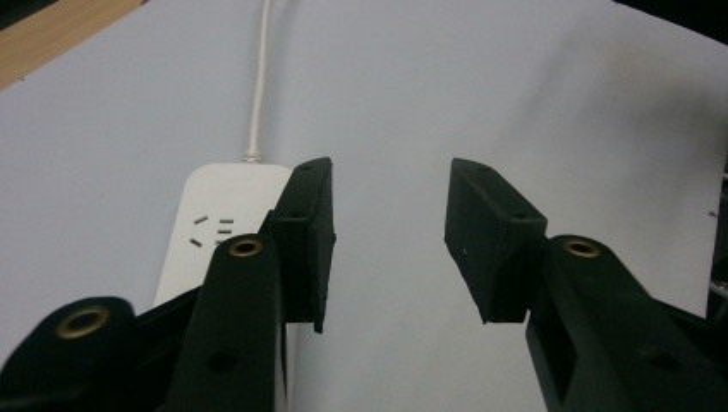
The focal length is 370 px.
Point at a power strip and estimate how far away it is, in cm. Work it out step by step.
Location: (215, 227)
Edge pixels: (153, 304), (251, 163)
Size in pixels = √((251 - 153)² + (304 - 163)²) = 172 px
True size ≈ 9.4 cm
Depth = focal length × true size / size in pixels = 370 × 9.4 / 172 = 20.2 cm
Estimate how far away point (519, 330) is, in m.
0.220
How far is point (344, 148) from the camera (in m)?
0.279
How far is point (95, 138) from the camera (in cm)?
27.2
